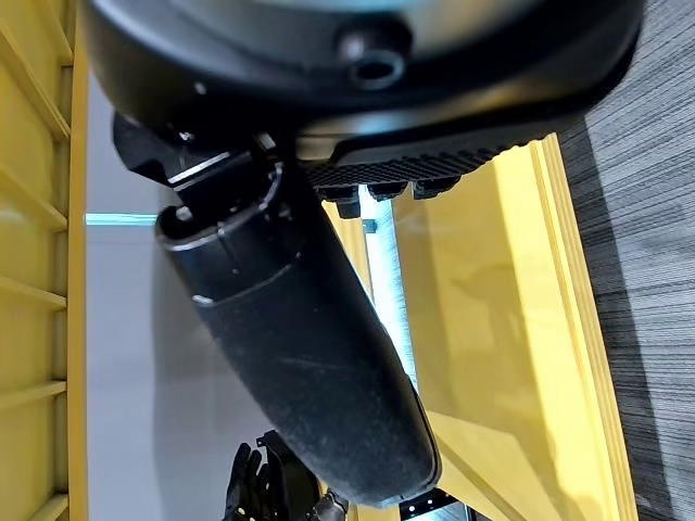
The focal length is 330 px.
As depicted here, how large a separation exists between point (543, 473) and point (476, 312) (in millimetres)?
305

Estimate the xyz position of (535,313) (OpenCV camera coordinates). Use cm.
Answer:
(33.3, 7.8, 56.5)

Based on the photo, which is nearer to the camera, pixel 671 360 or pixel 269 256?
pixel 269 256

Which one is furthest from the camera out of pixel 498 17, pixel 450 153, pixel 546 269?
pixel 546 269

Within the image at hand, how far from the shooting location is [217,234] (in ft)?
0.202

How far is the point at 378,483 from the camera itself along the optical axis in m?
0.093

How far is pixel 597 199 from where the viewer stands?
0.664 metres

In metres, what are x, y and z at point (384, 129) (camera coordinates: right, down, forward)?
(0.008, -0.028, 0.066)

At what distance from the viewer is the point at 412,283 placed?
0.908 meters

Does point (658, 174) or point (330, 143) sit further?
point (658, 174)

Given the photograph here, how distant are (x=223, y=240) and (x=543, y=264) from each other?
601 mm

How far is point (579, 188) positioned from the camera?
2.284ft

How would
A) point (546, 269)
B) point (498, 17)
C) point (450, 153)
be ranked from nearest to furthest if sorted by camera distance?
point (498, 17) → point (450, 153) → point (546, 269)

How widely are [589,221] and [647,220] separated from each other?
0.102m

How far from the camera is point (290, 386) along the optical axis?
77 mm

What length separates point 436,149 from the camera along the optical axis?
77 mm

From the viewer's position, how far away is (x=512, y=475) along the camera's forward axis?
24.94 inches

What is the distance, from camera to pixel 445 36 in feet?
0.167

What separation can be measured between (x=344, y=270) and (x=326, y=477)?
0.061 meters

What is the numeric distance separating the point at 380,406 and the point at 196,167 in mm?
69

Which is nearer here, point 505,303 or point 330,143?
point 330,143

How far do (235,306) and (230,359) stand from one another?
0.015m

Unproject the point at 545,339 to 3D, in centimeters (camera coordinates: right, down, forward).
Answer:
(34.1, 12.0, 55.1)
